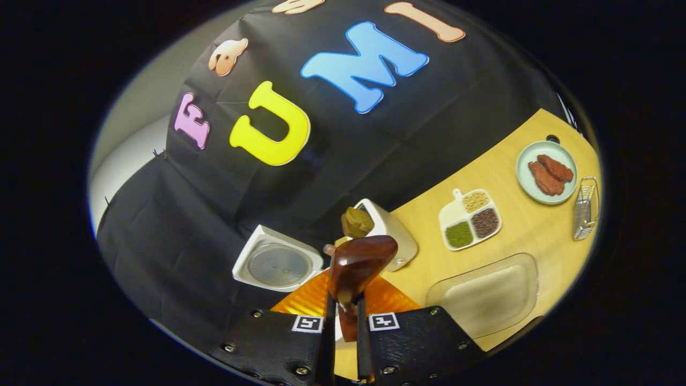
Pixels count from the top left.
Verify: the spot at <464, 281> has smaller depth from the camera than the wooden spoon at <357, 266>.
no

please estimate depth for the spot at <325, 183>
Roughly is fine. Reply in plain English.
Measured from the camera, the spot at <325, 183> is 658 millimetres away.

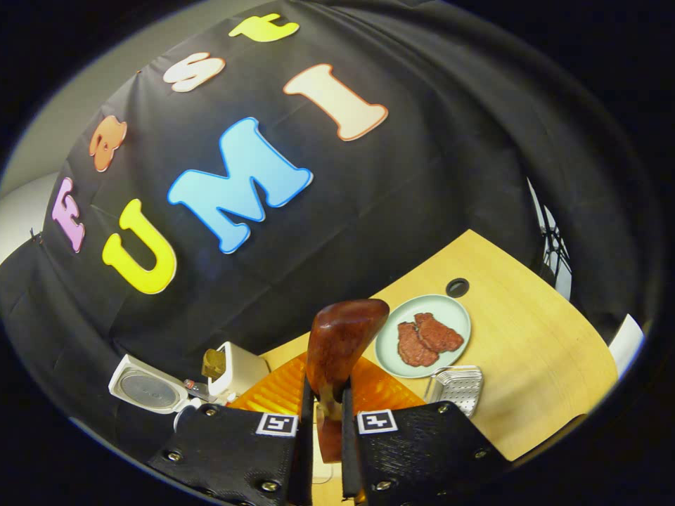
Verify: the wooden spoon at <342, 337> has smaller depth from the camera than the pale green plate at <456, 315>.
yes

please estimate depth for the spot at <164, 306>
Roughly is fine. Reply in plain English.
Measured from the camera, the spot at <164, 306> is 543 millimetres away.

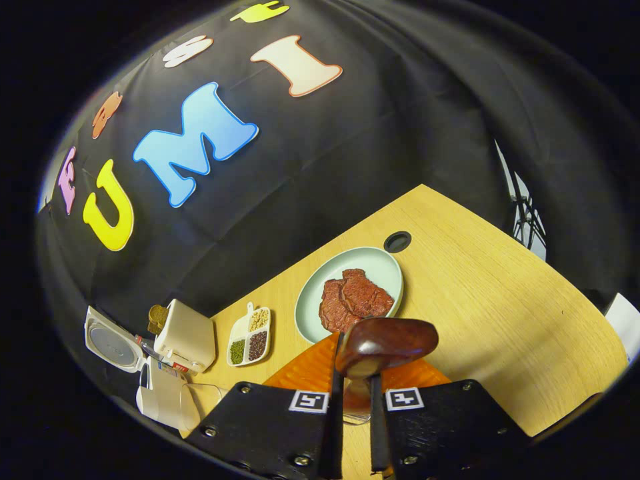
Verify: the dark spoon bowl at <386, 338> has smaller depth from the camera than the spot at <237, 145>.
yes

please estimate depth for the spot at <503, 176>
Roughly is fine. Reply in plain English.
Measured from the camera, the spot at <503, 176> is 424 millimetres away.

